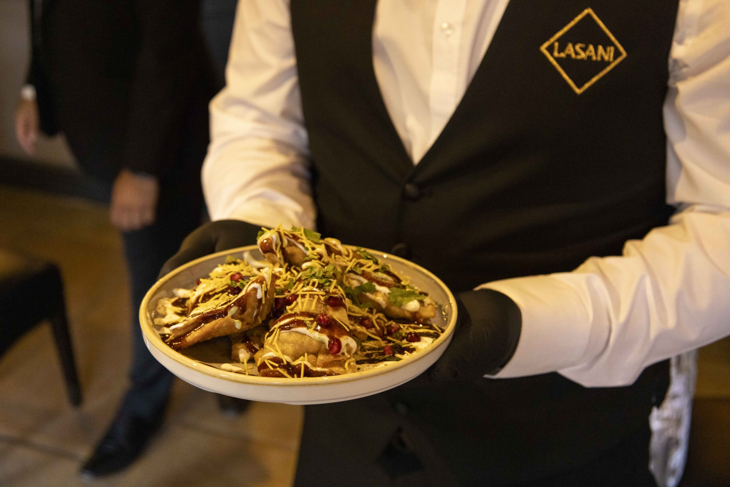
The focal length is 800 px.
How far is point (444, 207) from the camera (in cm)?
86.8
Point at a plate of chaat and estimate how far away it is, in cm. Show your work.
Pixel: (297, 320)
Edge pixels: (139, 320), (455, 318)
Size in the image = sqrt((455 - 139)**2 + (320 - 318)**2) = 316 px
Actual size ~ 27.1 cm
Depth = focal length * actual size / size in the image = 800 * 27.1 / 316 = 68.6 cm
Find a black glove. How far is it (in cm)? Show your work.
Pixel: (212, 241)
Edge pixels: (158, 276), (259, 226)
Size in the image = sqrt((259 - 158)**2 + (276 - 226)**2) = 113 px
Actual size ~ 11.7 cm
Depth = focal length * actual size / size in the image = 800 * 11.7 / 113 = 82.8 cm
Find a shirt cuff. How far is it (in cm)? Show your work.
Pixel: (547, 322)
Edge pixels: (540, 373), (555, 274)
Size in the image = sqrt((555 - 540)**2 + (373 - 274)**2) = 100 px
Actual size ~ 10.0 cm
Depth = focal length * actual size / size in the image = 800 * 10.0 / 100 = 80.0 cm
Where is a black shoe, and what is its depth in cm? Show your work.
Pixel: (120, 444)
Edge pixels: (84, 477), (162, 411)
Size in the image = sqrt((162 - 84)**2 + (477 - 411)**2) = 102 px
Actual size ~ 18.8 cm
Depth = focal length * actual size / size in the image = 800 * 18.8 / 102 = 147.5 cm
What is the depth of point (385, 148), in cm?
88.2
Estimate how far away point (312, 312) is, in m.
0.678
